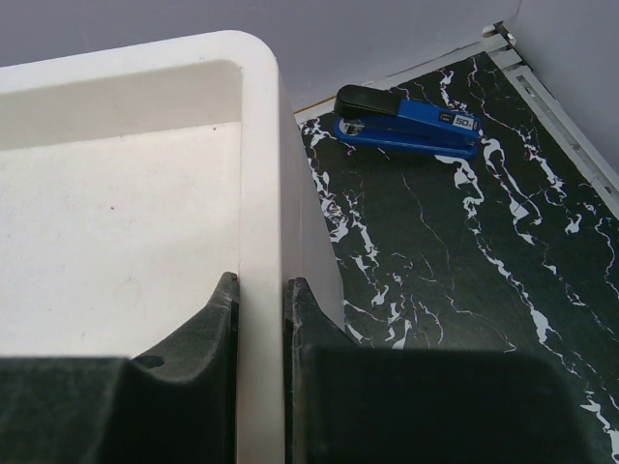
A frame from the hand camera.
(1) Distance of the point at (x=500, y=340) from the lens? A rough figure will do.
Solution: 0.37 m
(2) Of the box located at (x=258, y=116) and the point at (x=48, y=134), which is a longer way from the camera?
Solution: the point at (x=48, y=134)
(3) whats closer to the camera the point at (x=97, y=140) or the point at (x=431, y=414)
Solution: the point at (x=431, y=414)
(4) Depth-wise, which is further back, the point at (x=63, y=211) or the point at (x=563, y=86)?
Solution: the point at (x=563, y=86)
